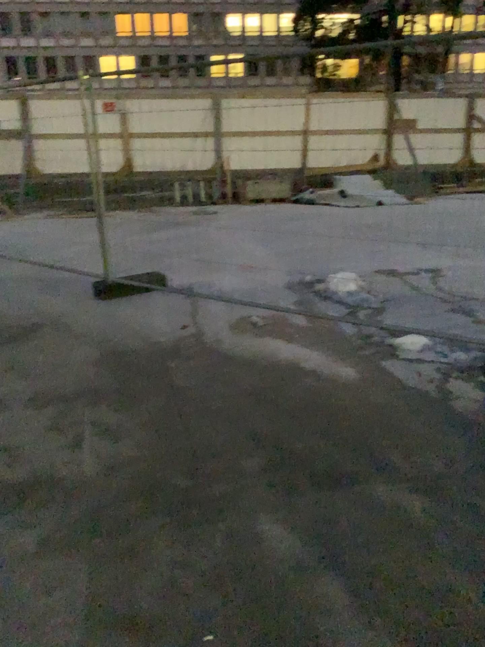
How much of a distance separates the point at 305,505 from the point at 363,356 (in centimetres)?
160

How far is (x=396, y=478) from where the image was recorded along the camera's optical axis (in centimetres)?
239

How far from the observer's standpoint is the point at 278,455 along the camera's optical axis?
2.57 m

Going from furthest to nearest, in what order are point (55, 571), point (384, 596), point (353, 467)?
point (353, 467) > point (55, 571) > point (384, 596)

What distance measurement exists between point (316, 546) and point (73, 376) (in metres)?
2.02

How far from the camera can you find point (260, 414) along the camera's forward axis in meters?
2.93

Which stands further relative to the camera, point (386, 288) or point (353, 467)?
point (386, 288)

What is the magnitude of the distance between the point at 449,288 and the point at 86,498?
3.73 metres

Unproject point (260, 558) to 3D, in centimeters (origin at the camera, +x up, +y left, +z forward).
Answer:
(-89, -7, 196)

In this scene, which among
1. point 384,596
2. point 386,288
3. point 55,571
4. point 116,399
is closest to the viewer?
point 384,596

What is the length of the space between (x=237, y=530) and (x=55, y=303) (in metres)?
3.31

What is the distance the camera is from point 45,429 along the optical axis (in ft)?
9.26

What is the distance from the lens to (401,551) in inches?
77.6

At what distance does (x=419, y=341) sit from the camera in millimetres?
3781

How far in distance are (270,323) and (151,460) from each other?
6.36ft

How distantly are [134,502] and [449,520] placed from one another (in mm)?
1285

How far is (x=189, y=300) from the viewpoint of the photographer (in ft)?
15.8

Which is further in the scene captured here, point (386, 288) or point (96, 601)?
point (386, 288)

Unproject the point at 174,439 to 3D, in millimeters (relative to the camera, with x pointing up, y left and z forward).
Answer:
(-624, 340, 2703)

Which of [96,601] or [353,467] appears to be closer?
[96,601]

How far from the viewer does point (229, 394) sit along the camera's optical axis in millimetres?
3156

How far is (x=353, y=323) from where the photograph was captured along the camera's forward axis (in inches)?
162

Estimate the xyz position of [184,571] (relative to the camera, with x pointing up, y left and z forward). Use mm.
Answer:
(-908, 203, 1906)
